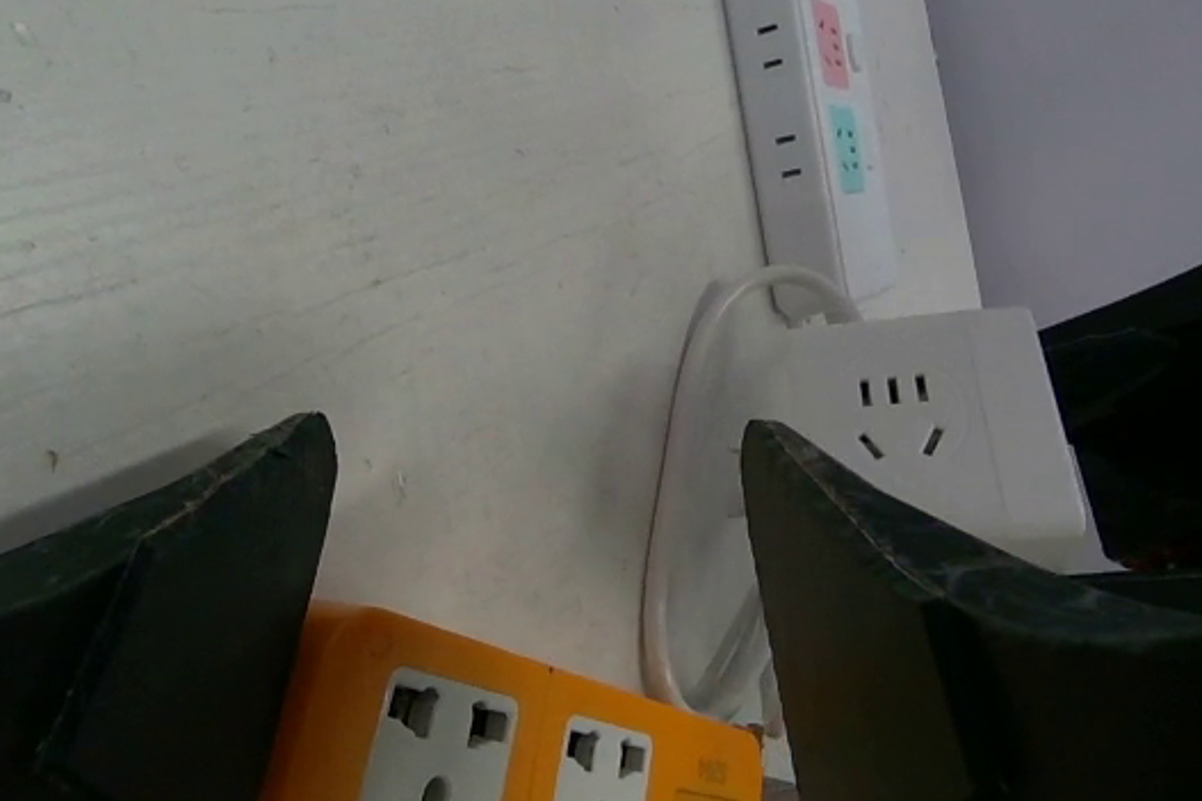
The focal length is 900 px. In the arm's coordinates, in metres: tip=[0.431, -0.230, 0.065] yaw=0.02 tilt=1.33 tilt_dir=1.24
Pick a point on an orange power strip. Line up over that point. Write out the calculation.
Orange power strip: pixel (436, 751)
Where the gripper would land: (345, 457)
Offset right in the picture ≈ -0.002 m
Offset up in the picture ≈ -0.050 m
Picture right, in the arm's axes = (cos(yaw), sin(yaw)) = (cos(0.02), sin(0.02)) = (1.000, 0.020)
Picture up, in the arm's axes = (-sin(yaw), cos(yaw)) = (-0.020, 1.000)
Move = offset right × picture right + offset up × picture up = -0.002 × (1.000, 0.020) + (-0.050) × (-0.020, 1.000) = (-0.001, -0.050) m
New position = tip + move = (0.431, -0.230) + (-0.001, -0.050) = (0.430, -0.280) m
Distance to move = √((-0.001)² + (-0.050)²) = 0.050 m
Already lined up (within 0.02 m)? 0.050 ≥ 0.02, so no
